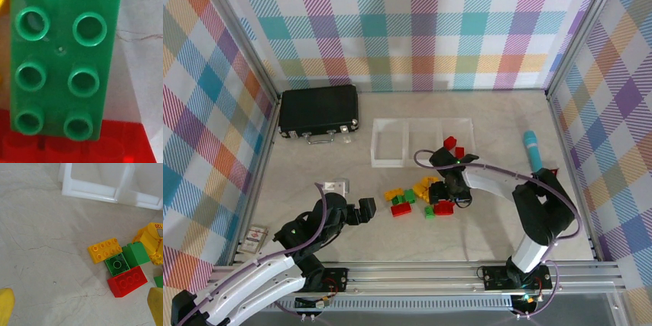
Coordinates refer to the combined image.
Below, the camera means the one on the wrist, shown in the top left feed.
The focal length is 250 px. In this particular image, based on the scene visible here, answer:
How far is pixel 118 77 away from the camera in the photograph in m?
0.098

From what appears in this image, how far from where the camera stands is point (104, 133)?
0.325 feet

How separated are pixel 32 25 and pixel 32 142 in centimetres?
3.8

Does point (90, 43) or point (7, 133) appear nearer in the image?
point (90, 43)

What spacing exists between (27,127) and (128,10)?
5.3cm

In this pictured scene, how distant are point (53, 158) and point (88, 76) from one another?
28 mm

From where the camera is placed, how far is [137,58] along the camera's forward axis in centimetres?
9.5

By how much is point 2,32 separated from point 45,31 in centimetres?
3.2

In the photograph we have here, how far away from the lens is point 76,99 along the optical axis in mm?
79

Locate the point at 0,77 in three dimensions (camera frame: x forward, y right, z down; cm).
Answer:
(9.7, -3.2, -0.2)

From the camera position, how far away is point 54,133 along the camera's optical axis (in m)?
0.082

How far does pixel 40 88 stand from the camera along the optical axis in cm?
7.7

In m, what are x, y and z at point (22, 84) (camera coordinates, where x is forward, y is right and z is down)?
(0.073, -0.018, 0.001)

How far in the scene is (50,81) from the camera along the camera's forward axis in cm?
7.6

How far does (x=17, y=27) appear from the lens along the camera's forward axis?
6.7 cm

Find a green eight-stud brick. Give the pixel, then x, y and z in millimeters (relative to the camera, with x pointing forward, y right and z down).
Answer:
(64, 32), at (71, -5, -14)
